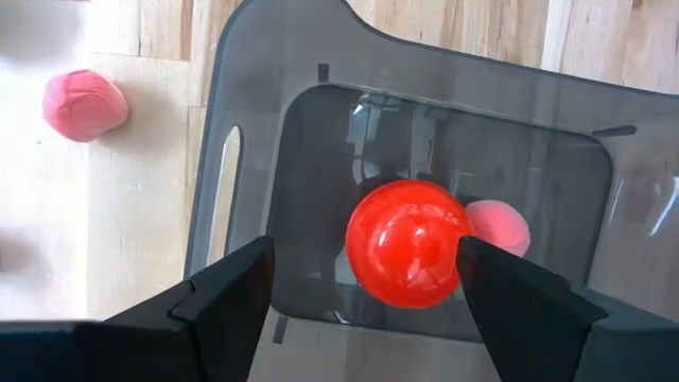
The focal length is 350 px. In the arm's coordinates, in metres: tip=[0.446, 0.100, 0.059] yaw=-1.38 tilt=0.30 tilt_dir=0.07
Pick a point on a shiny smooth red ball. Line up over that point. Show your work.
Shiny smooth red ball: at (408, 243)
Spot straight below the gripper: (364, 237)
Offset right in the picture ≈ 0.017 m
Offset up in the picture ≈ -0.001 m
Picture right, in the arm's axes = (cos(yaw), sin(yaw)) = (cos(-1.38), sin(-1.38)) = (0.190, -0.982)
Picture up, in the arm's axes = (-sin(yaw), cos(yaw)) = (0.982, 0.190)
Move = offset right × picture right + offset up × picture up = 0.017 × (0.190, -0.982) + (-0.001) × (0.982, 0.190) = (0.002, -0.017) m
Goal = tip + move = (0.446, 0.100) + (0.002, -0.017) = (0.448, 0.083) m
Distance to move = √(0.002² + (-0.017)²) = 0.017 m
Lined up before moving (within 0.02 m)? 0.017 < 0.02, so yes
